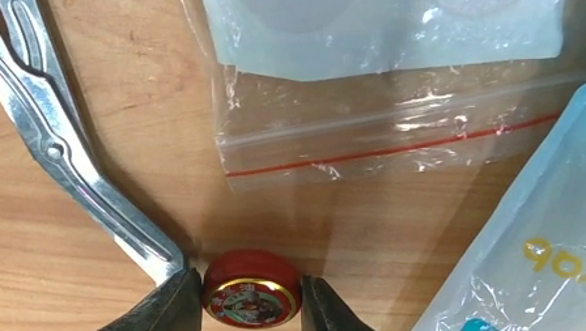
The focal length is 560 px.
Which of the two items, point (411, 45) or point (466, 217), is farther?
point (466, 217)

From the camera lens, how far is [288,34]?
0.11 meters

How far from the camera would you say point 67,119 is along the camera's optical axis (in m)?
0.13

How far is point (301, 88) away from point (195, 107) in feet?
0.08

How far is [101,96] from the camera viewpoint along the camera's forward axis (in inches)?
5.00

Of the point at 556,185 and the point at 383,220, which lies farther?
the point at 383,220

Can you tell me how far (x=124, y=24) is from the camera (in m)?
0.12

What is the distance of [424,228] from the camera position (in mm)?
141

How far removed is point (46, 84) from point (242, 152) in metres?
0.05

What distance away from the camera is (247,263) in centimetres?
14.2

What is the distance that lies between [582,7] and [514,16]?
1.3 centimetres

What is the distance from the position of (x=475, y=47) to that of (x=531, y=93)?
17 millimetres

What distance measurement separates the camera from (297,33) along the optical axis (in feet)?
0.37

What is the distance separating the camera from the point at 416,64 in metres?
0.12

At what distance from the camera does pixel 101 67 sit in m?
0.12

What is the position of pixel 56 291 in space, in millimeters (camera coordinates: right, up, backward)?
(-70, -37, -160)

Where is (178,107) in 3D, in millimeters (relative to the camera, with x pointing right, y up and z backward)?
(-26, 13, -128)

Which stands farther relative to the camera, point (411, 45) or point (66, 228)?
point (66, 228)

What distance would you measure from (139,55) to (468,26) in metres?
0.07

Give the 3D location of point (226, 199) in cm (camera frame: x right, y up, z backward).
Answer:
(-1.7, -0.9, -13.9)

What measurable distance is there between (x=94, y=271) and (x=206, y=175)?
48 millimetres
